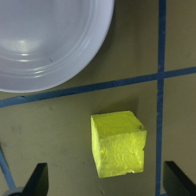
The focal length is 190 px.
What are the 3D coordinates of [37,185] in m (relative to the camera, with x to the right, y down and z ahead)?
(-0.037, 0.054, 0.115)

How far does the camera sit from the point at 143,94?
274mm

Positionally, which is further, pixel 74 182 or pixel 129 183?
pixel 129 183

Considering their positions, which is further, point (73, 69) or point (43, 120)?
point (43, 120)

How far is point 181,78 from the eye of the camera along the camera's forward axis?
277 mm

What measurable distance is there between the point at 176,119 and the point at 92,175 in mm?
163

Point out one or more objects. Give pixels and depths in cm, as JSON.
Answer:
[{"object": "yellow block", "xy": [118, 149], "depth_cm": 22.8}]

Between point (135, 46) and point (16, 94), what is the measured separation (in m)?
0.17

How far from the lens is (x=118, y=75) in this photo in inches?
10.08

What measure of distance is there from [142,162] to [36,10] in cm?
22.1

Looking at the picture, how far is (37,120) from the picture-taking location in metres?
0.26

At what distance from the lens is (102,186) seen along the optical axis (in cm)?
32.4

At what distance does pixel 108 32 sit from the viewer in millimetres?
233

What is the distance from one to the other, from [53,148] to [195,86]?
23.0cm

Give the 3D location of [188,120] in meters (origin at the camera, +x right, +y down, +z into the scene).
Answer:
(0.144, 0.036, 0.308)

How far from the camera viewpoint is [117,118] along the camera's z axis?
0.849 feet

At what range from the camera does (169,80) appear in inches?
10.81

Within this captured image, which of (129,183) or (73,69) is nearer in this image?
(73,69)
